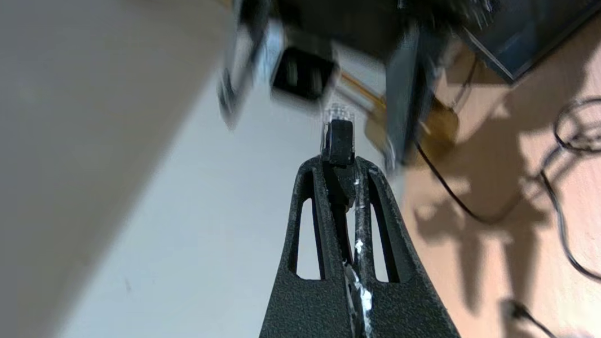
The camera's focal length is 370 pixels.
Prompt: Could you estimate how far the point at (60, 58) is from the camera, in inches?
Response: 17.8 inches.

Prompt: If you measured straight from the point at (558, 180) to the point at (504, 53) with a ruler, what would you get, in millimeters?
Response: 225 millimeters

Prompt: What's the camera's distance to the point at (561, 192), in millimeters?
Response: Somewhere near 390 millimeters.

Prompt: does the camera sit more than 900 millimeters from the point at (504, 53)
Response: no

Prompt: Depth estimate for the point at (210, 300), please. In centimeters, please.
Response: 42.3 centimeters.

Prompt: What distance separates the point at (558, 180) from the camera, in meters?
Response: The point at (558, 180) sits about 0.400 meters away.

